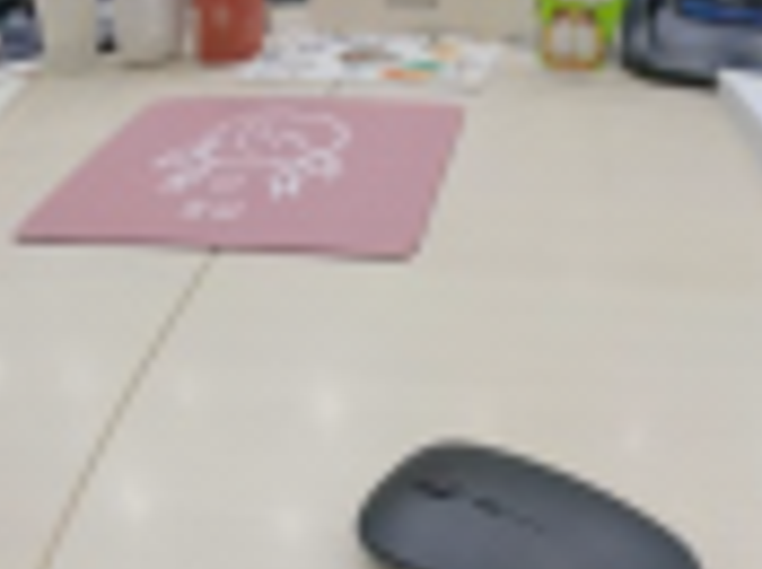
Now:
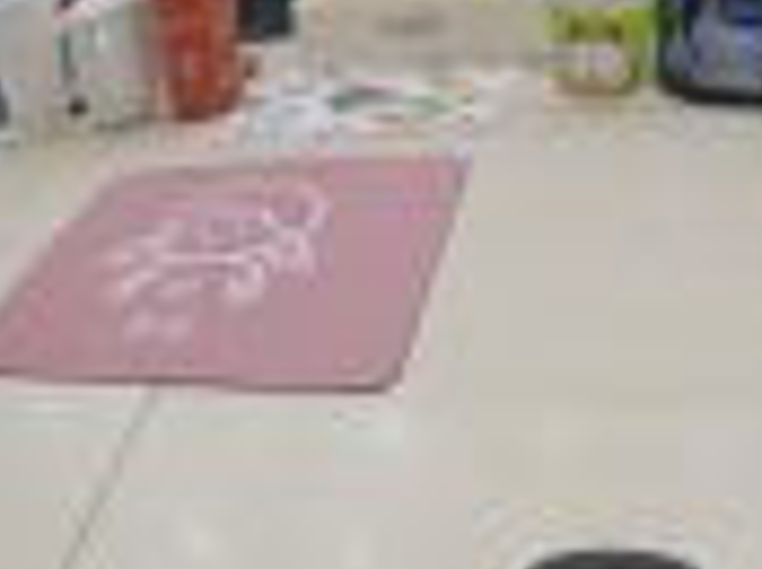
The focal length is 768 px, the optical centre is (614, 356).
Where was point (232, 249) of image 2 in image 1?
[269, 158]
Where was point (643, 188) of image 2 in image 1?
[607, 140]
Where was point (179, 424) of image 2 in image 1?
[237, 276]
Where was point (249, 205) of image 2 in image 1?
[279, 128]
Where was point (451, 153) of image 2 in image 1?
[449, 103]
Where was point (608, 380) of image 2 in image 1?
[578, 263]
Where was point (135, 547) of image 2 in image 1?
[204, 356]
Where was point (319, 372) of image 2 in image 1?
[353, 244]
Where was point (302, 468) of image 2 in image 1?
[343, 306]
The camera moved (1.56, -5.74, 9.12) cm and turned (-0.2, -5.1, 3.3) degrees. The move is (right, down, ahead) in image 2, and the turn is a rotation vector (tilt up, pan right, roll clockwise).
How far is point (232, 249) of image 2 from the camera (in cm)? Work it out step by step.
Same point in image 1: (269, 158)
Lens distortion: too large to triangulate
Estimated depth ≈ 36.3 cm
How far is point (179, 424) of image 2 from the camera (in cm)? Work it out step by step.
Same point in image 1: (237, 276)
Lens distortion: too large to triangulate
Estimated depth ≈ 26.7 cm
